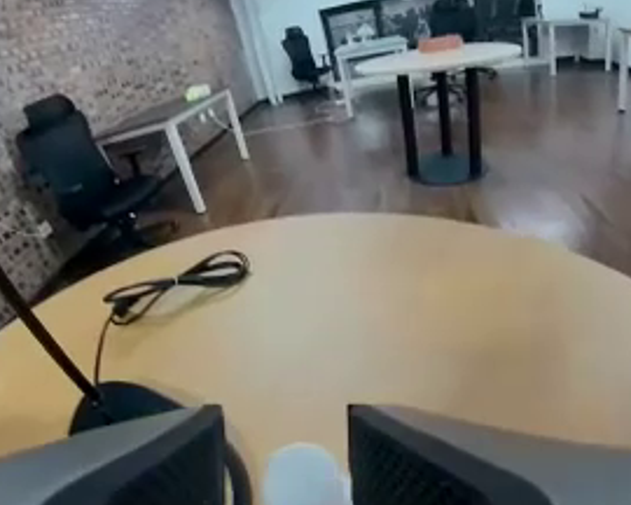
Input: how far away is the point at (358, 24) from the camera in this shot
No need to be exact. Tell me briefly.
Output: 473 cm from the camera.
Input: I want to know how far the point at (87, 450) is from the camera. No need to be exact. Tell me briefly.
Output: The depth is 7 cm.
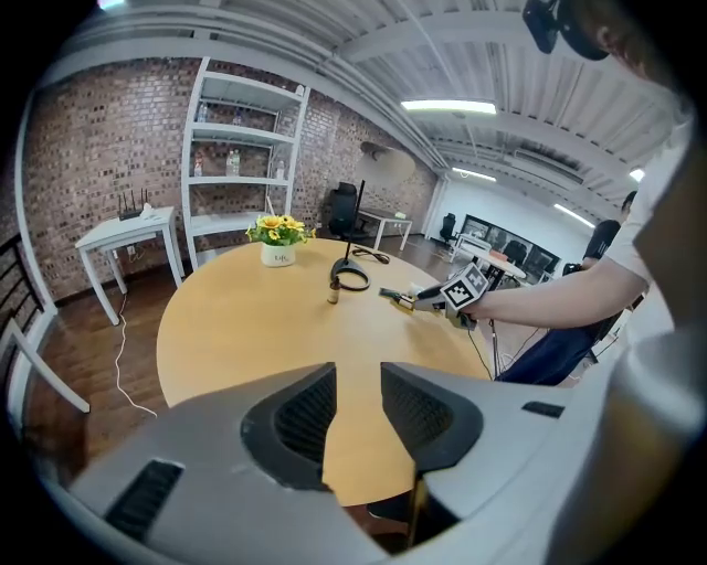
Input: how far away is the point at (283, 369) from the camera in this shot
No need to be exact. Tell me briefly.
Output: 27 cm from the camera.
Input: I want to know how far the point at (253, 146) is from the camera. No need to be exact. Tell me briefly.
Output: The depth is 146 cm.
